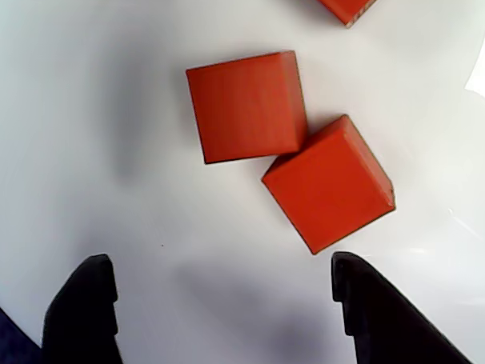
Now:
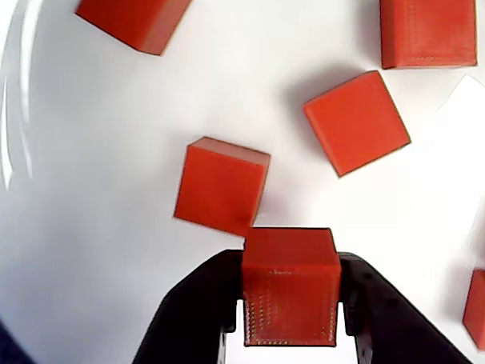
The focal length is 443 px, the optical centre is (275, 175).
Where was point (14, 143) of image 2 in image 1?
[14, 141]
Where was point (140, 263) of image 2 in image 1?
[173, 219]
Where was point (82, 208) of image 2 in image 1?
[95, 179]
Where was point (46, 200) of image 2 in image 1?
[58, 187]
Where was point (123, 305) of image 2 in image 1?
[172, 278]
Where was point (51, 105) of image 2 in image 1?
[36, 85]
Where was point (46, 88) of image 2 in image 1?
[28, 71]
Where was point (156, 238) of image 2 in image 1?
[181, 181]
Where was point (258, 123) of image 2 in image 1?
[248, 8]
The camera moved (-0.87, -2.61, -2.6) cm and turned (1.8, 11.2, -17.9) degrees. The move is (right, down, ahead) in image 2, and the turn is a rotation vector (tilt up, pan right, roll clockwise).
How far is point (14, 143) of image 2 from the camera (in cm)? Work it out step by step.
In image 1: (14, 141)
Lens distortion: too large to triangulate
Depth ≈ 12.9 cm
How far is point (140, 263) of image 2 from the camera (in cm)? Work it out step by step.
In image 1: (173, 219)
Lens distortion: too large to triangulate
Depth ≈ 13.7 cm
